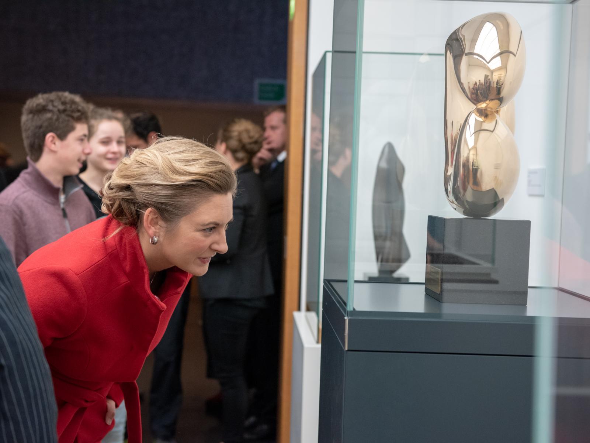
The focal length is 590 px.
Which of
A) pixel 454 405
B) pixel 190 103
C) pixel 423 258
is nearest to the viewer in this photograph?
pixel 454 405

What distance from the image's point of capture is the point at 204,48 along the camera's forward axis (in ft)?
13.3

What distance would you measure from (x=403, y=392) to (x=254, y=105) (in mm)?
3341

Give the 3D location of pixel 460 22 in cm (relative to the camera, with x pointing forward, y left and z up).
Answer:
(122, -34, 41)

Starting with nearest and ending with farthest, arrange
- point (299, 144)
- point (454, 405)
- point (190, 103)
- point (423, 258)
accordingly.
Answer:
point (454, 405) → point (423, 258) → point (299, 144) → point (190, 103)

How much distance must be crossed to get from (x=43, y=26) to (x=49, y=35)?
0.25 ft

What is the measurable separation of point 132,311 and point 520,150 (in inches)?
35.3

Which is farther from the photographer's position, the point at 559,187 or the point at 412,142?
the point at 412,142

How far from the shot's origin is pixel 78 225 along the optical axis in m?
2.25

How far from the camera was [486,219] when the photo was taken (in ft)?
3.76

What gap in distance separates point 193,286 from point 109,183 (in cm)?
380

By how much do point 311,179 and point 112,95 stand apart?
213cm

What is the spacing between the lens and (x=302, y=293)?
2719 millimetres

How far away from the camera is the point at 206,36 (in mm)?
4031

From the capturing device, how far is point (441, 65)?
1264 mm

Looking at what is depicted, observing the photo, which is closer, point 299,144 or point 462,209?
point 462,209

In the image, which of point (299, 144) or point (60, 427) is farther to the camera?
point (299, 144)

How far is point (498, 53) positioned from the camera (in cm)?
115

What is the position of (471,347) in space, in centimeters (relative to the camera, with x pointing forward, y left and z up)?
(104, -31, -22)

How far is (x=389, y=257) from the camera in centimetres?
151

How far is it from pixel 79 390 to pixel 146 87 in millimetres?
3022

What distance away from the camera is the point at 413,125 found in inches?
55.4

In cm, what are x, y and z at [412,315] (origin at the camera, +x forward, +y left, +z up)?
(106, -21, -17)
